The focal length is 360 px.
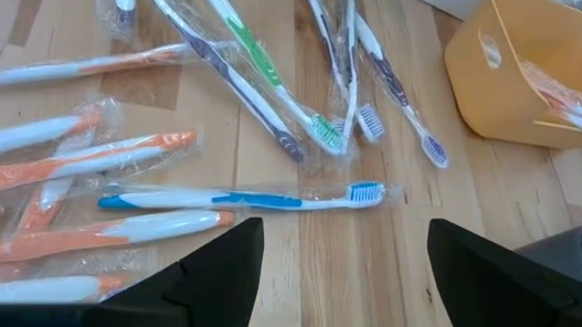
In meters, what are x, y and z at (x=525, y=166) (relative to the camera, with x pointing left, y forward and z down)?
(-0.245, 0.358, 0.003)

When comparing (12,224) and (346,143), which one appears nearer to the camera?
(12,224)

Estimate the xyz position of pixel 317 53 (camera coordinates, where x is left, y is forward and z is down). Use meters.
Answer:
(-0.024, 0.316, -0.096)

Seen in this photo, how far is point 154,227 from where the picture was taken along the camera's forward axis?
0.660ft

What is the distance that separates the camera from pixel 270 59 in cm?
29.3

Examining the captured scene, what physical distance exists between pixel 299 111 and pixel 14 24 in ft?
0.605

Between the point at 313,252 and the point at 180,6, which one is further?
the point at 180,6

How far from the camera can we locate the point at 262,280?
0.717ft

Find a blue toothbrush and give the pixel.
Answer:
[240, 201]

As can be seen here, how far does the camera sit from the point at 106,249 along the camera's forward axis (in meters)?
0.197

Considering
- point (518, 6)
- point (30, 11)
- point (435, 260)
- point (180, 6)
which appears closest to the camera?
point (435, 260)

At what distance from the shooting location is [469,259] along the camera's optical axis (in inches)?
3.13

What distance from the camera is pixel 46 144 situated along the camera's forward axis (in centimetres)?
20.9

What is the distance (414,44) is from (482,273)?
1.138 feet

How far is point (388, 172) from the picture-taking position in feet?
0.948

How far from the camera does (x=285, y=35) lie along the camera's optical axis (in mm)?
311

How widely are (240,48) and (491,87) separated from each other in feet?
0.721

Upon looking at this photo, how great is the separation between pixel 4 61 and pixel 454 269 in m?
0.262
